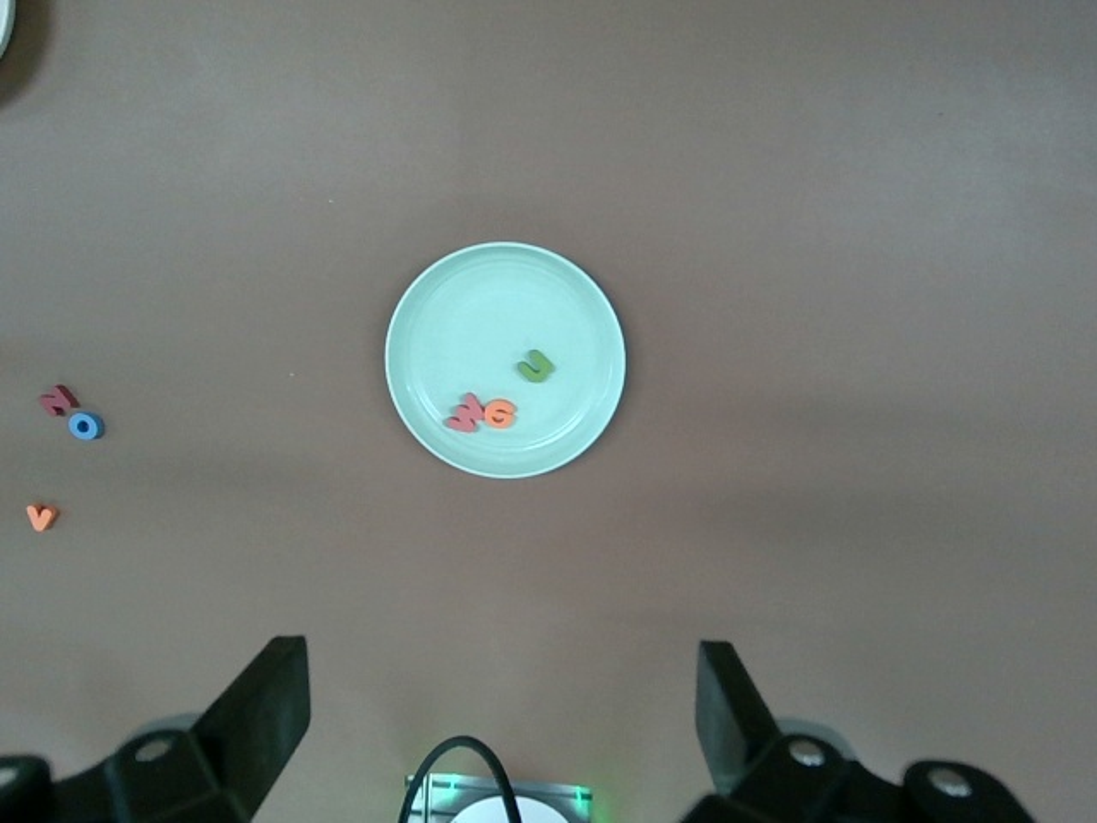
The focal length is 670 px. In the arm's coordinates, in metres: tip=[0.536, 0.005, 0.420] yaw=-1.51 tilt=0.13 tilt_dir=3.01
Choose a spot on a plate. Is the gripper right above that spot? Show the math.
Plate: pixel (492, 304)
Spot straight below the gripper: (547, 367)
Error right in the image ≈ -0.045 m
Error up in the image ≈ 0.053 m
Image right, in the arm's axes = (cos(yaw), sin(yaw)) = (cos(-1.51), sin(-1.51)) = (0.061, -0.998)
Image up, in the arm's axes = (-sin(yaw), cos(yaw)) = (0.998, 0.061)
Move = error right * image right + error up * image up = -0.045 * (0.061, -0.998) + 0.053 * (0.998, 0.061) = (0.050, 0.048) m
New position = tip + move = (0.536, 0.005) + (0.050, 0.048) = (0.586, 0.053) m
Length of the move = sqrt(0.050^2 + 0.048^2) = 0.069 m
Lined up (within 0.02 m)? 0.069 >= 0.02, so no
